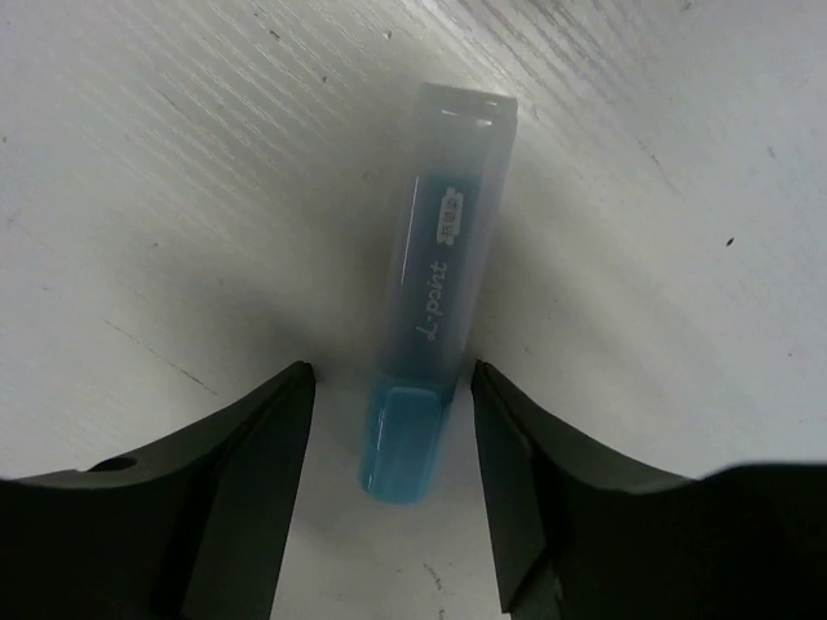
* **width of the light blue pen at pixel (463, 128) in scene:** 2 cm
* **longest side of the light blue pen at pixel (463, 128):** 11 cm
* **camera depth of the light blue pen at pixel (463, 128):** 12 cm
